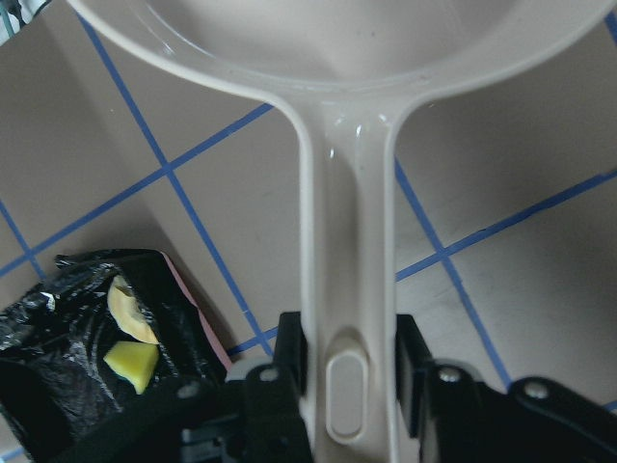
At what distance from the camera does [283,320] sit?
14.4cm

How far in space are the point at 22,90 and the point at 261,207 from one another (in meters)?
0.35

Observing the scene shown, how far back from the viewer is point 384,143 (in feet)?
0.46

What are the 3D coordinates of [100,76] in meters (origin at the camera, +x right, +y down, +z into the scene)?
(-0.259, -0.188, 0.543)

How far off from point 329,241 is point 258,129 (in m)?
0.39

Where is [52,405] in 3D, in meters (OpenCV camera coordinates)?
(-0.316, 0.212, 0.539)

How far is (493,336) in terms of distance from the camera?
1.615 feet

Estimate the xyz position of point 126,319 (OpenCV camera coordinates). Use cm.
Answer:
(-21.0, 10.1, 50.3)

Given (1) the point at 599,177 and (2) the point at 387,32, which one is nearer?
(2) the point at 387,32

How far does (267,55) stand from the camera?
0.18 meters

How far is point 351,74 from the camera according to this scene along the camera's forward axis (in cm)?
17.9

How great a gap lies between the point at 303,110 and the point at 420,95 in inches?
1.44

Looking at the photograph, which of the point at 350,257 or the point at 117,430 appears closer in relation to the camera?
the point at 117,430

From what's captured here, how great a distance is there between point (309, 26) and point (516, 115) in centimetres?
35.5

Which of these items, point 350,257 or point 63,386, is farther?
point 63,386

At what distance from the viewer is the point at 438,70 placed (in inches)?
6.44

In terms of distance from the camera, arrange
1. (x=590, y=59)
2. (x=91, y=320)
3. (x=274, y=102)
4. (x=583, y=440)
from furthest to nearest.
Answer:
(x=91, y=320)
(x=590, y=59)
(x=274, y=102)
(x=583, y=440)

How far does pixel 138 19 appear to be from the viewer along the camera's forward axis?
0.510ft

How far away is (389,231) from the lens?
0.14m

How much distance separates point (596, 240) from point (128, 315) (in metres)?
0.51

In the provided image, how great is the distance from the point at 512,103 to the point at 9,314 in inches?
24.06

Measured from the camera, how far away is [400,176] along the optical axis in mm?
488

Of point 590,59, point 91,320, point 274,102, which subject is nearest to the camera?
point 274,102
